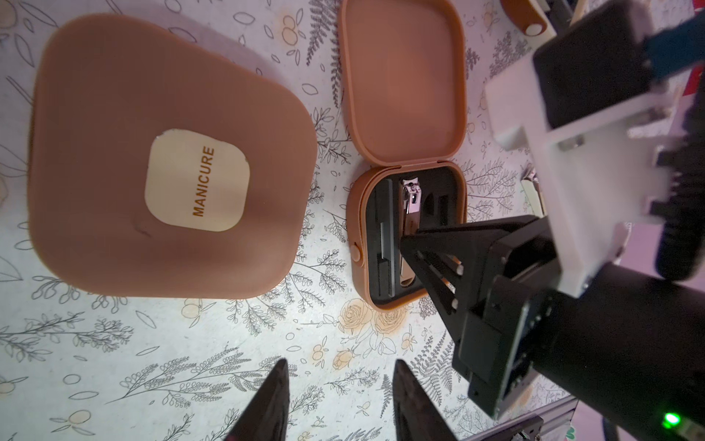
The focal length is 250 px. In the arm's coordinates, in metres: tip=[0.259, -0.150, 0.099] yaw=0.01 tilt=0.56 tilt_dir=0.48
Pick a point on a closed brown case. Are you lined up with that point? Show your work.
Closed brown case: pixel (114, 153)
Where the gripper would land: (283, 281)
Gap right in the picture ~ -0.069 m
Gap up in the picture ~ 0.077 m
Picture right, in the arm's axes = (cos(yaw), sin(yaw)) = (cos(0.01), sin(0.01)) = (1.000, 0.010)
Picture up, in the arm's axes = (-sin(yaw), cos(yaw)) = (-0.010, 1.000)
Move = gap right * picture right + gap up * picture up = -0.069 * (1.000, 0.010) + 0.077 * (-0.010, 1.000) = (-0.070, 0.076) m
Goal = tip + move = (0.259, -0.150) + (-0.070, 0.076) = (0.189, -0.074) m
Length of the move = sqrt((-0.070)**2 + 0.076**2) = 0.103 m
Lined up (within 0.02 m)? 0.103 >= 0.02, so no
